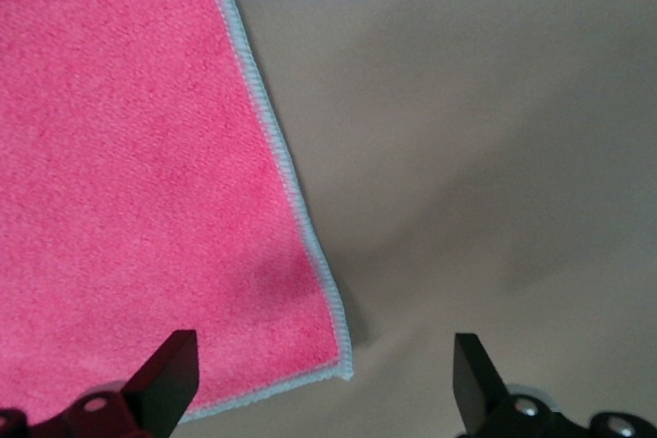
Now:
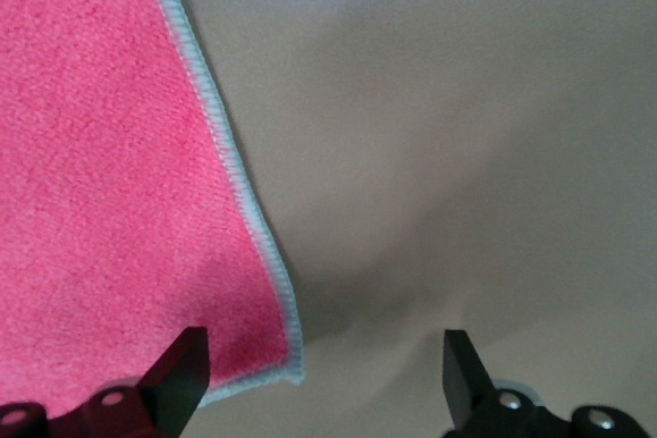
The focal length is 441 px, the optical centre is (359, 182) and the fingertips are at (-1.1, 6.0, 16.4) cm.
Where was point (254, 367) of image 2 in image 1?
[310, 365]
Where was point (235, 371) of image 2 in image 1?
[294, 369]
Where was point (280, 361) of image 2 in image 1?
[332, 362]
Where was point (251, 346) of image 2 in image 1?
[306, 348]
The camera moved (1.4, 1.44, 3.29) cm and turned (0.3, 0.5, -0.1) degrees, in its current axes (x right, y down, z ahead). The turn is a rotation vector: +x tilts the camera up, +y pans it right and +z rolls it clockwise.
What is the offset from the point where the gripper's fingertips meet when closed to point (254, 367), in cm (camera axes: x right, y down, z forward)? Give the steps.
Match in image 1: (310, 365)
Lens distortion: small
Corrected for the turn = (310, 365) rotated by (-0.3, -0.5, 0.1) degrees = (306, 368)
Disparity in x = 306 − 254 = 52 px
Pixels from centre = 306 − 359 = -53 px
Depth = (focal length × move right − pixels from centre × move ahead) / disparity = (441 × 1.4 − (-53) × 3.29) / 52 = (617.4 − (-174.37)) / 52 = 791.77 / 52 = 15.2 cm
Right of the camera = (x − centre x) × depth / focal length = (254 − 359) × 15.2 / 441 = -3.6 cm
Down from the camera = (y − centre y) × depth / focal length = (367 − 182) × 15.2 / 441 = 6.4 cm
From the fingertips = (right, down, depth) − fingertips = (-3.6, 6.4, 15.2) − (-1.1, 6.0, 16.4) = (-2.5, 0.4, -1.2) cm
Would closing now pinch that exact spot? maybe
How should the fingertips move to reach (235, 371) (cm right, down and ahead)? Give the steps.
Match in image 1: (294, 369)
Lens distortion: small
Corrected for the turn = (294, 369) rotated by (-0.3, -0.5, 0.1) degrees = (290, 372)
Disparity in x = 290 − 235 = 55 px
Pixels from centre = 290 − 359 = -69 px
Depth = (focal length × move right − pixels from centre × move ahead) / disparity = (441 × 1.4 − (-69) × 3.29) / 55 = (617.4 − (-227.01)) / 55 = 844.41 / 55 = 15.4 cm
Right of the camera = (x − centre x) × depth / focal length = (235 − 359) × 15.4 / 441 = -4.3 cm
Down from the camera = (y − centre y) × depth / focal length = (371 − 182) × 15.4 / 441 = 6.6 cm
From the fingertips = (right, down, depth) − fingertips = (-4.3, 6.6, 15.4) − (-1.1, 6.0, 16.4) = (-3.2, 0.6, -1.0) cm
Would closing now pinch that exact spot? maybe
